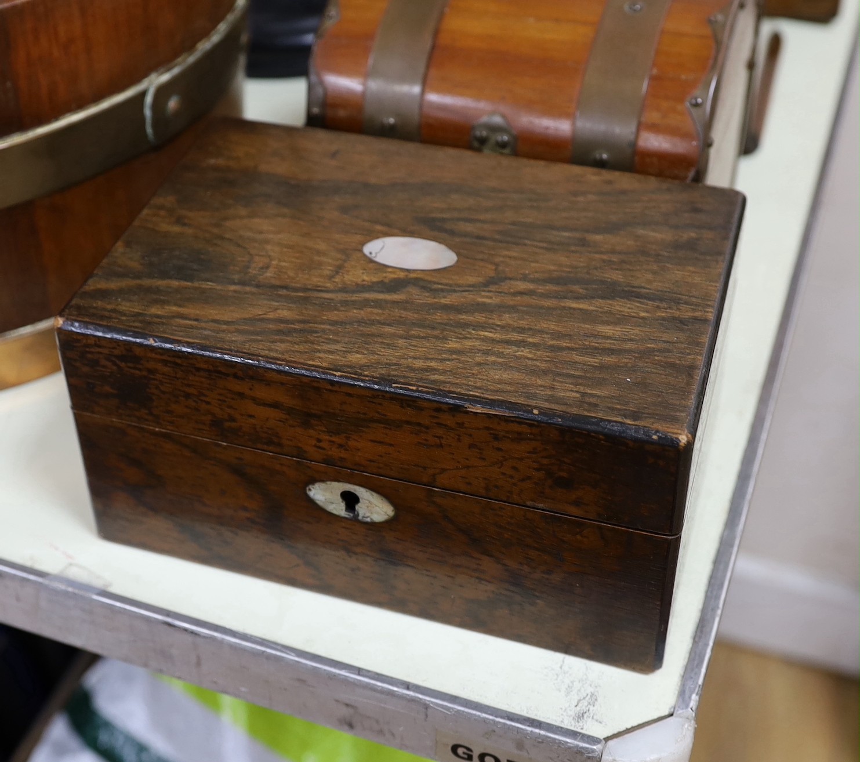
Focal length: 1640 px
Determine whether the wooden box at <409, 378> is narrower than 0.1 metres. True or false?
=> false
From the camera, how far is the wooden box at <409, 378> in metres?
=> approx. 0.646 metres
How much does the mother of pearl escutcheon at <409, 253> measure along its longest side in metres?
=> approx. 0.041 metres
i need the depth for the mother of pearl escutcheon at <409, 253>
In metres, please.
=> approx. 0.713 metres
